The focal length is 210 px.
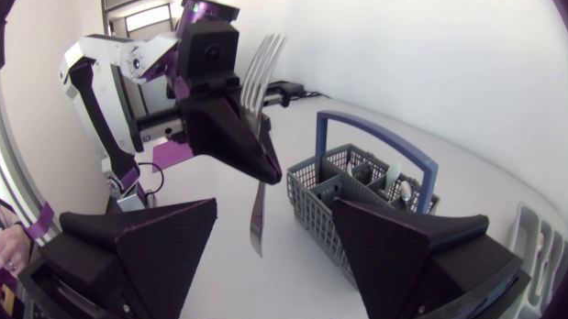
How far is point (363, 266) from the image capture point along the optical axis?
0.07m

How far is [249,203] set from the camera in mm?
468

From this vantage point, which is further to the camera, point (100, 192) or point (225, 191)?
point (100, 192)

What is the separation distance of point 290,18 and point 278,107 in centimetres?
58.7

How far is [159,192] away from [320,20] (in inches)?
40.24

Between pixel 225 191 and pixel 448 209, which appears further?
pixel 225 191

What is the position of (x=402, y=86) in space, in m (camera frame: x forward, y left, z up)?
(0.671, -0.455, 0.272)

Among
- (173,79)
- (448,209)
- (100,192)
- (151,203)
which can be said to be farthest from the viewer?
(100,192)

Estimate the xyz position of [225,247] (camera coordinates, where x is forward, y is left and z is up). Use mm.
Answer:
(365, 111, -171)

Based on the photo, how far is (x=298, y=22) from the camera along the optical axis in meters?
1.00

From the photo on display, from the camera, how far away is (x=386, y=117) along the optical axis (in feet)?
2.55

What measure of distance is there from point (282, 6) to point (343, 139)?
98.3cm

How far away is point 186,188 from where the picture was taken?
0.54 metres

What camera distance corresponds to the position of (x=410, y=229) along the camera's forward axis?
0.05 m

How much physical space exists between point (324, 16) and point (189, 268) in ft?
3.58

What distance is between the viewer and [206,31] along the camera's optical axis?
0.13 metres

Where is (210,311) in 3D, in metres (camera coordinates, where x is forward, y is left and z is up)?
(0.252, 0.113, -0.244)

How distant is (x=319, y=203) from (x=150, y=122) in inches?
9.24

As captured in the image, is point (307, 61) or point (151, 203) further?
point (307, 61)

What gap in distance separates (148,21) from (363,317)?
490.5cm

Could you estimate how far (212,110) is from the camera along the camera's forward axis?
14.6cm

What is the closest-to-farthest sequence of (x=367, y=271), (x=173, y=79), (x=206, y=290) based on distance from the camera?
1. (x=367, y=271)
2. (x=173, y=79)
3. (x=206, y=290)

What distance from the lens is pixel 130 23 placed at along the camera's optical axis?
2677mm
